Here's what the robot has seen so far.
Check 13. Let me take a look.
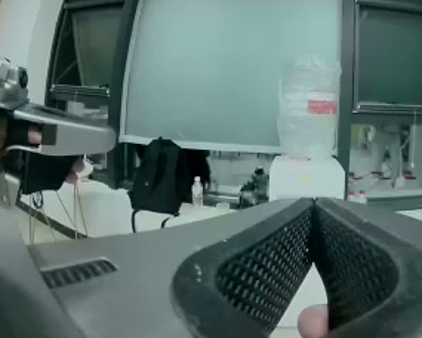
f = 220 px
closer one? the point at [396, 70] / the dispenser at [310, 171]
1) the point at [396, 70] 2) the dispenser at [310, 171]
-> 2) the dispenser at [310, 171]
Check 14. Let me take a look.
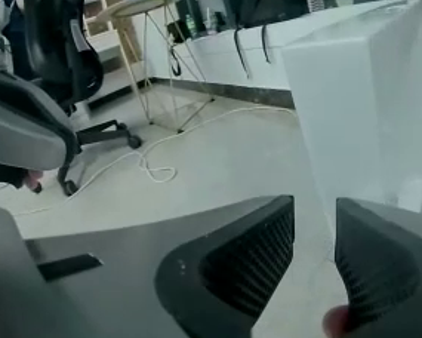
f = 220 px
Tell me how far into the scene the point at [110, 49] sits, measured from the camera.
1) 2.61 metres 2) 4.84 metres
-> 1) 2.61 metres
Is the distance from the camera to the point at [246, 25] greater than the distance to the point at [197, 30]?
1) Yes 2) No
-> 2) No
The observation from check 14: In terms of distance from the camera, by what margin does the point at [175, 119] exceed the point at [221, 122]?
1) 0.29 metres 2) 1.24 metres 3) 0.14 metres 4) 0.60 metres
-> 1) 0.29 metres
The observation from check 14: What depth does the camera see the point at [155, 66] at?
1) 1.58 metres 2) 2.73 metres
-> 2) 2.73 metres
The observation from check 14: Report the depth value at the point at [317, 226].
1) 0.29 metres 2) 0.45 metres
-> 2) 0.45 metres
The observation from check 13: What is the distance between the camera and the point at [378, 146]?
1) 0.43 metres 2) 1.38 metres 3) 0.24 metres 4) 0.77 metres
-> 2) 1.38 metres
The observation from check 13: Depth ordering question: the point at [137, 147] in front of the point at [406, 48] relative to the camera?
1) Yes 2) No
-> 2) No
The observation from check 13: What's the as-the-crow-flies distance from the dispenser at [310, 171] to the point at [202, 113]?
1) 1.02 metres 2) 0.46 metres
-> 1) 1.02 metres
